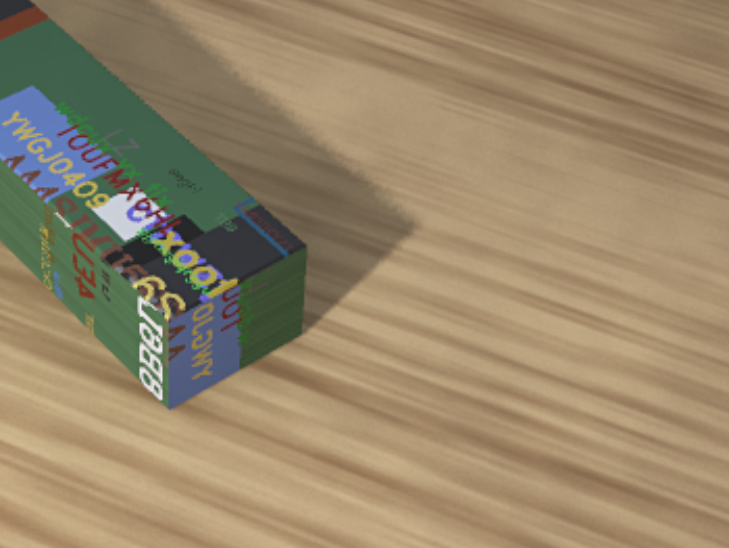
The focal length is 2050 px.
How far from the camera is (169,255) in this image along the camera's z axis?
0.53 m

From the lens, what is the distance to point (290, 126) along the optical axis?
0.62m

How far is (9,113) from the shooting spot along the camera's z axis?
0.56 metres

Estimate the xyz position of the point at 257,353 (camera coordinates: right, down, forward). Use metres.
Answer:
(-0.029, 0.021, 0.549)

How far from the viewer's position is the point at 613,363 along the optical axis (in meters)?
0.56

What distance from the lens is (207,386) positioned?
54.2 centimetres

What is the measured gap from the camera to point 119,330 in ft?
1.77

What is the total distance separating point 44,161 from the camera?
55.0 cm

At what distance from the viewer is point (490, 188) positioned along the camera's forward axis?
0.61 meters

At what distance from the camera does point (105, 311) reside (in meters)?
0.54

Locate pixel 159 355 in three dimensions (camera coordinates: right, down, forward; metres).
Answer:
(-0.053, 0.021, 0.526)

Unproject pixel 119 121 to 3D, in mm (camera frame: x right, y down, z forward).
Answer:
(-67, -42, 563)
